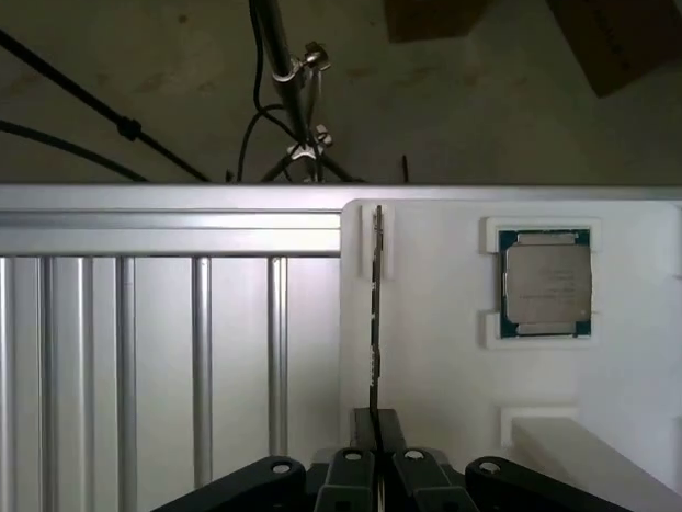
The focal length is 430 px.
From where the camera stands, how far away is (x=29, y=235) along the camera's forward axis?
218mm

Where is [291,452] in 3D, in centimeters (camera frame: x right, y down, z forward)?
(-2.6, 10.3, 22.4)

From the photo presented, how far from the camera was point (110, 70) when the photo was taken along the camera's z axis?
1.051 meters

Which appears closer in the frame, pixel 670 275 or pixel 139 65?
pixel 670 275

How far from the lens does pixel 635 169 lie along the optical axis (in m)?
1.075

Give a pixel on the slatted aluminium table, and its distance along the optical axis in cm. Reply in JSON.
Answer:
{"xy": [157, 353], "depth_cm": 22.2}

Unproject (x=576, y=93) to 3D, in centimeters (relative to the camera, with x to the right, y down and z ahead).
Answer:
(59.4, -41.0, 108.1)

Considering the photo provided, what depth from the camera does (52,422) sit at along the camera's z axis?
0.220m

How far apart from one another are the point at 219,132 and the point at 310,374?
3.091 feet

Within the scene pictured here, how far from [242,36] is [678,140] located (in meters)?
1.125

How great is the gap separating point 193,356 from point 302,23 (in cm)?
105.9

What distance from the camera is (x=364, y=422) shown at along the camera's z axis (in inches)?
5.33

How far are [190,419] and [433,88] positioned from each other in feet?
3.387

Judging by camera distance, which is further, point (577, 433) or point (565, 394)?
point (565, 394)

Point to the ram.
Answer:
(376, 311)

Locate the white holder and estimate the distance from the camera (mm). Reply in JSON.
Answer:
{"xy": [441, 365], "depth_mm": 215}

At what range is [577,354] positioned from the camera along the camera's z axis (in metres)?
0.216

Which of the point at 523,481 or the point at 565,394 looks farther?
the point at 565,394

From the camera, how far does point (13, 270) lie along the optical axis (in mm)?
219

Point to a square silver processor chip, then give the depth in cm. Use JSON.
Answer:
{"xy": [547, 282], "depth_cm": 20.6}

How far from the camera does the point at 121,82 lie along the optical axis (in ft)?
3.446
